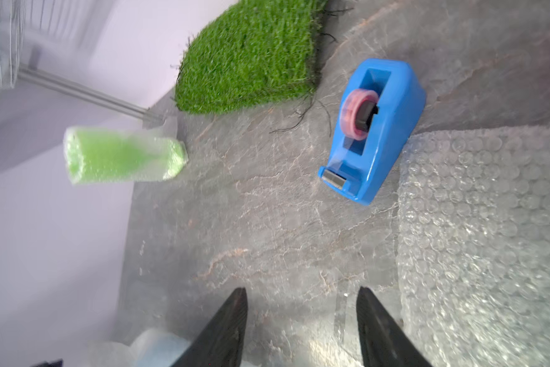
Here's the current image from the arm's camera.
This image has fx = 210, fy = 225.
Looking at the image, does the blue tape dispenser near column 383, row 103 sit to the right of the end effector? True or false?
True.

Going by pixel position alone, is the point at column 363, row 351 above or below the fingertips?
Below.

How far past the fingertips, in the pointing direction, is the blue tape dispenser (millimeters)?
117

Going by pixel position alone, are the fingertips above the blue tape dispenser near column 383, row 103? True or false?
False.

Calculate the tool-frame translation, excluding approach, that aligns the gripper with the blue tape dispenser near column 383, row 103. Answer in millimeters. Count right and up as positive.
[66, 64]

